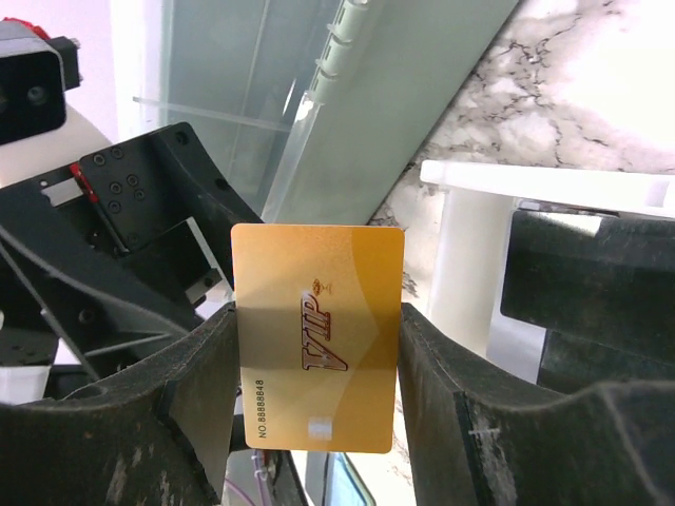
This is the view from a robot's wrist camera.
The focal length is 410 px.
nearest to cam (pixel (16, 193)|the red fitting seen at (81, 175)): pixel (16, 193)
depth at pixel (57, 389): 461 millimetres
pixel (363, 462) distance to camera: 413 millimetres
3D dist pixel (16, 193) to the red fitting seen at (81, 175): 33 millimetres
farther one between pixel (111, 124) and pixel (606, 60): pixel (111, 124)
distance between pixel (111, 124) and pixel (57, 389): 470 millimetres
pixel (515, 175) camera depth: 143 millimetres
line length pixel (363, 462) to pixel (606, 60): 386 millimetres
